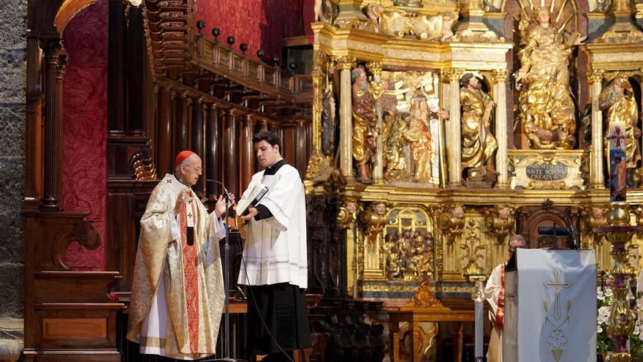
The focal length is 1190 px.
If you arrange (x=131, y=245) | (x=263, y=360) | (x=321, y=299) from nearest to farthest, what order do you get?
1. (x=263, y=360)
2. (x=131, y=245)
3. (x=321, y=299)

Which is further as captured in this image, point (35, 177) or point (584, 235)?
point (584, 235)

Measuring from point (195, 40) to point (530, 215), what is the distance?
657 centimetres

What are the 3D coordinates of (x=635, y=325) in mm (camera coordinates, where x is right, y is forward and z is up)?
(2457, 9344, -1127)

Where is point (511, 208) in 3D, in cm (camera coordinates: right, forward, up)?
(293, 1838, -42)

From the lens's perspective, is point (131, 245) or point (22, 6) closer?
point (22, 6)

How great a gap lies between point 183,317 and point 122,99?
416 centimetres

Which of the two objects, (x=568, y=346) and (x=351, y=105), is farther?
(x=351, y=105)

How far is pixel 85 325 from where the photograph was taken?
888cm

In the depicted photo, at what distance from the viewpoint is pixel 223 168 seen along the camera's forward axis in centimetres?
1659

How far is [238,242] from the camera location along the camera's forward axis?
12352 mm

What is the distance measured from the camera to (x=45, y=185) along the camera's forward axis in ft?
35.0

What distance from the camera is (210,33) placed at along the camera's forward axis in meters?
16.4

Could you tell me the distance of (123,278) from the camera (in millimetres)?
11734

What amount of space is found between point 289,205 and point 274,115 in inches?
353

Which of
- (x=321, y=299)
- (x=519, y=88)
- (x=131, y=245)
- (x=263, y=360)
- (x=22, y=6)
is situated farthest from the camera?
(x=519, y=88)

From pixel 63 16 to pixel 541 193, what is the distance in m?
10.2

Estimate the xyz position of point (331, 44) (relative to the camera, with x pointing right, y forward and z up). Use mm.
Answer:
(145, 17531, 2007)

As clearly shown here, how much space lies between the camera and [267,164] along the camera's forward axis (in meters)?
9.08

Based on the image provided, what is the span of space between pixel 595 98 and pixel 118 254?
9.37m

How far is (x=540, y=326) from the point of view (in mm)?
8508

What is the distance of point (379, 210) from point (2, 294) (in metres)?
10.6

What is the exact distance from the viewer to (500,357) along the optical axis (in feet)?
40.6
